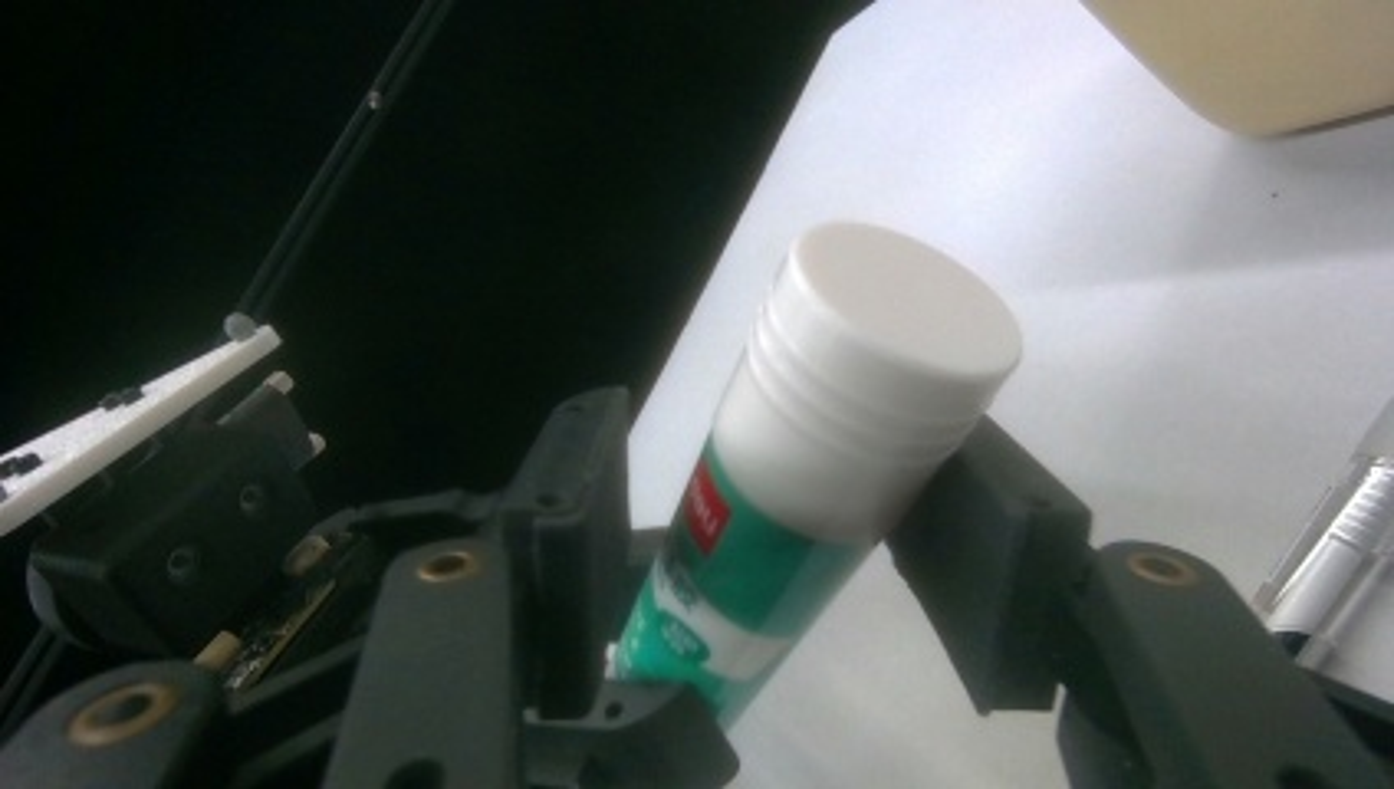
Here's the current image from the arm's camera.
The width of the green glue stick is 2.3 cm.
